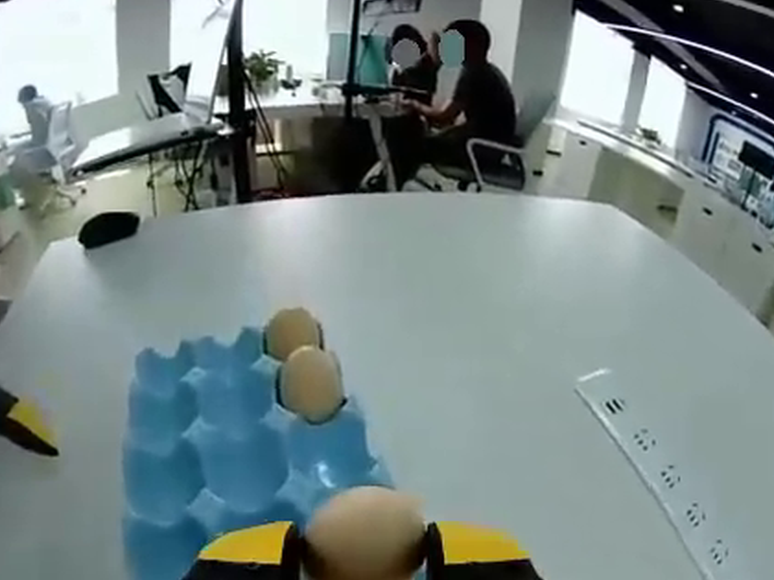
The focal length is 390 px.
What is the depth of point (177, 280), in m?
0.387
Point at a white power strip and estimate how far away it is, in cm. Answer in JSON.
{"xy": [680, 487], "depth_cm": 22.1}
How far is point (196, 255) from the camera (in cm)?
43.2
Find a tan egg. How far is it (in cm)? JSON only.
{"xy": [365, 536], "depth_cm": 10.1}
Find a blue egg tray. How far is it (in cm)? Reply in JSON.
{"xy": [218, 459], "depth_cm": 19.5}
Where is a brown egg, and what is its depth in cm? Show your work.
Position in the image: (308, 376)
Endpoints: (311, 348), (311, 422)
Size in the image = 422 - 348 = 74 px
Physical size ≈ 4.5 cm
Distance from the camera = focal length × physical size / size in the image = 390 × 4.5 / 74 = 23.7 cm
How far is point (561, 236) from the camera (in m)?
0.557
